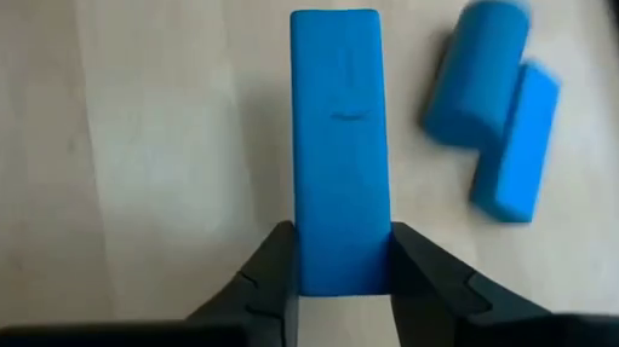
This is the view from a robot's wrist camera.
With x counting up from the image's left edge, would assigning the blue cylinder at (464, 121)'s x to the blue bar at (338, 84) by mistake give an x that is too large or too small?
too large
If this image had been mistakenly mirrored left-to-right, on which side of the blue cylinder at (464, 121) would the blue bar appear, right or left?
right
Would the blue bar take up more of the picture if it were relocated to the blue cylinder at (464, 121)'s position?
no
